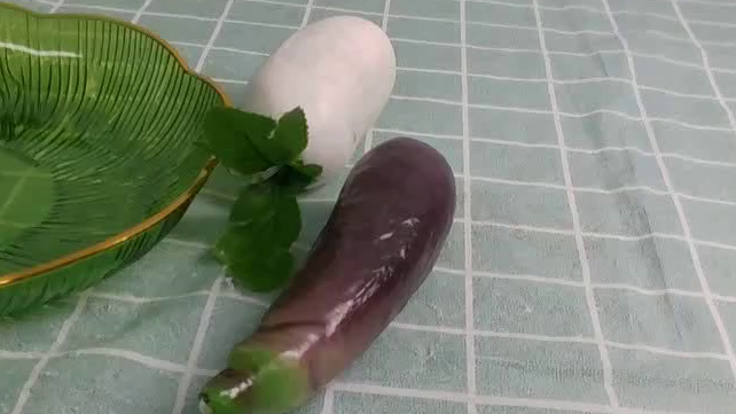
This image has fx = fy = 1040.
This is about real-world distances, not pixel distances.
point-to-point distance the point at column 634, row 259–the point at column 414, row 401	136 millimeters
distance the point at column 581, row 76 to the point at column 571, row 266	199 millimeters
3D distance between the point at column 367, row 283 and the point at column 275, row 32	294 millimeters
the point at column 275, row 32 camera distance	613 millimeters
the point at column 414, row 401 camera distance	345 millimeters
